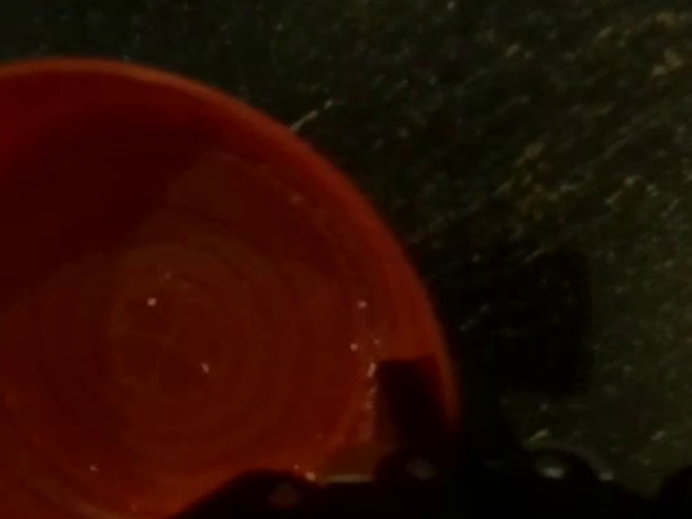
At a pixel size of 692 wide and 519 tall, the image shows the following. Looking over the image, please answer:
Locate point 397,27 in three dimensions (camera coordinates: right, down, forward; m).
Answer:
(0.010, -0.045, 0.194)

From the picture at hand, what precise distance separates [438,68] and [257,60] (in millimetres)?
36

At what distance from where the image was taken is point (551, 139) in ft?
0.64

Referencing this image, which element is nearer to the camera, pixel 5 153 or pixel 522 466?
pixel 522 466

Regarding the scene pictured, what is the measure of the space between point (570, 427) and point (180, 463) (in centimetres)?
8.1

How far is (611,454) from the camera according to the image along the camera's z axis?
0.20 metres

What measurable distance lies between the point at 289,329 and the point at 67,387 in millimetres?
49

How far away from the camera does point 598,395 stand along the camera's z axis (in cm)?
20.0

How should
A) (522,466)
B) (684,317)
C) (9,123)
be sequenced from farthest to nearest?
(684,317)
(9,123)
(522,466)

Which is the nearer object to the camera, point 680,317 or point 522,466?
point 522,466

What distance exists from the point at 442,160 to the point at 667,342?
0.186ft

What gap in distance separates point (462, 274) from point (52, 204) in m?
0.08

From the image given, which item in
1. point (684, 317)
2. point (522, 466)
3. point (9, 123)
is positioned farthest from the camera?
point (684, 317)

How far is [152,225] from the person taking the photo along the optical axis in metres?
0.19

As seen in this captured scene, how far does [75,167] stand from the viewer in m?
0.19

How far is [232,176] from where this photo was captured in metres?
0.19

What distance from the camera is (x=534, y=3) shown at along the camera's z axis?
0.19m

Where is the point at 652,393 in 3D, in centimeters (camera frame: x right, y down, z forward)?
(6.0, 2.7, 19.9)

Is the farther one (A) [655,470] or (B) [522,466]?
(A) [655,470]

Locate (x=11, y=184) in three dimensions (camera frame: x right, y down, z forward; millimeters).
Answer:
(-65, -15, 185)

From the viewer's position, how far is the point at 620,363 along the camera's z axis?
0.651 feet

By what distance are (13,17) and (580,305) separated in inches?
5.11

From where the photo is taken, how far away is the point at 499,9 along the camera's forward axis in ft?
0.63
